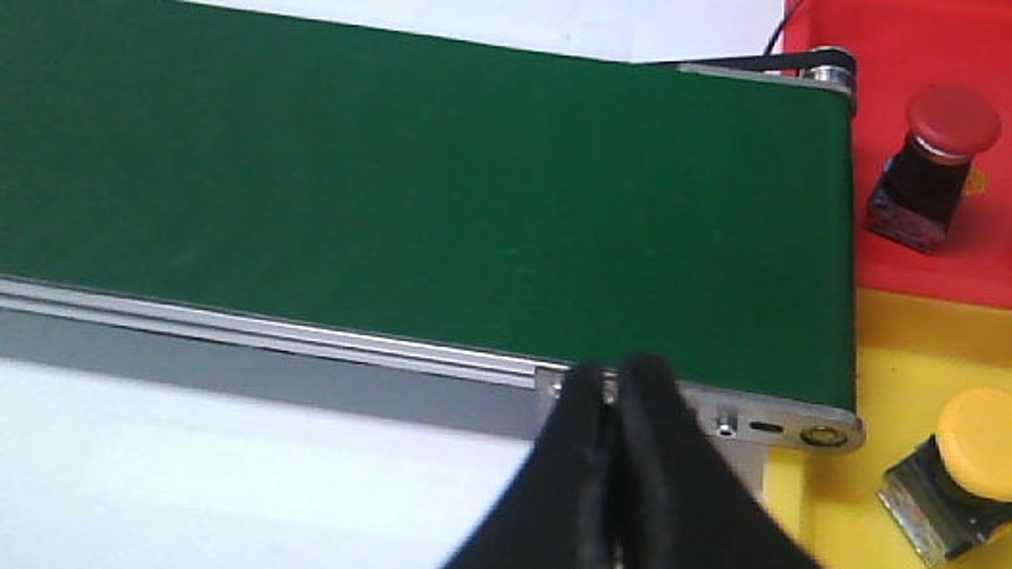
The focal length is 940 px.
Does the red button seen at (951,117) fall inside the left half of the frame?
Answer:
No
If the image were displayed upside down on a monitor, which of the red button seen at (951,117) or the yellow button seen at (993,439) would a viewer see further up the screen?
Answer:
The yellow button
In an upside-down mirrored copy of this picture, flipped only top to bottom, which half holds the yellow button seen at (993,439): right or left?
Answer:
Right
